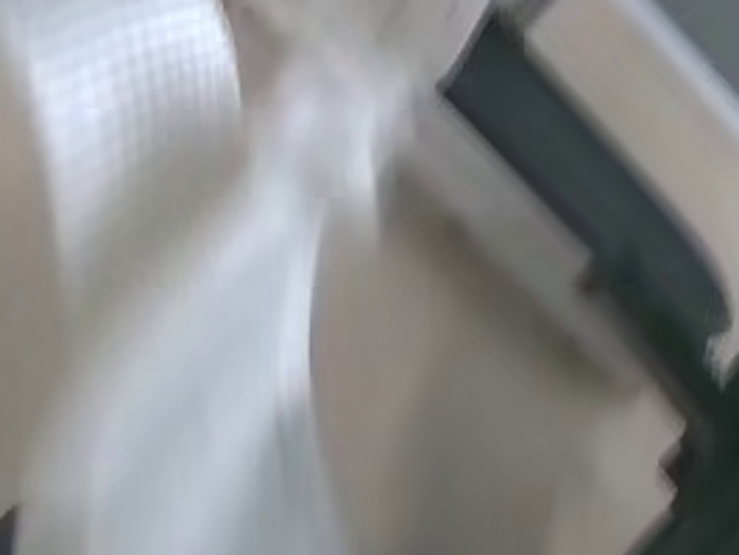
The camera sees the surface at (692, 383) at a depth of 0.211 metres.
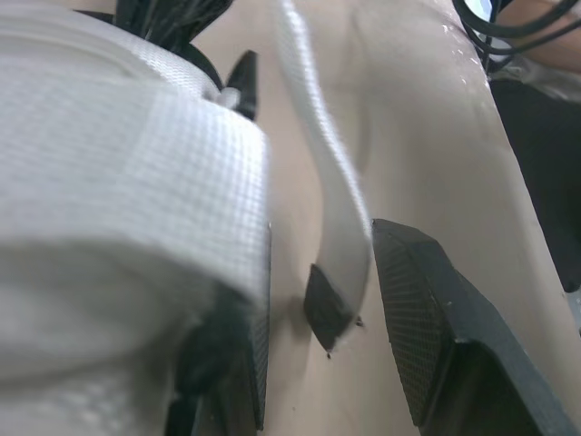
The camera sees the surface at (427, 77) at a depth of 0.239 metres.
